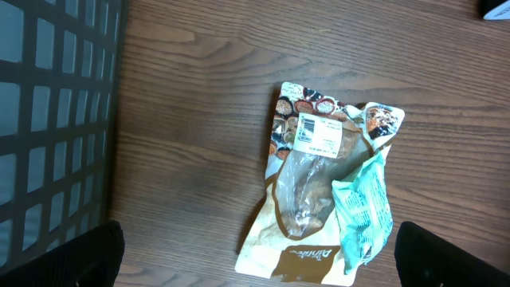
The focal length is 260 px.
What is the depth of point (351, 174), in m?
0.280
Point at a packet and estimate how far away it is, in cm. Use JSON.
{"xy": [321, 229], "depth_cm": 29.3}
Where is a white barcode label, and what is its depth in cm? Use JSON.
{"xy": [317, 140], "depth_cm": 27.5}
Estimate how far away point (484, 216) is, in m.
0.329
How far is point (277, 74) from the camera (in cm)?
29.3
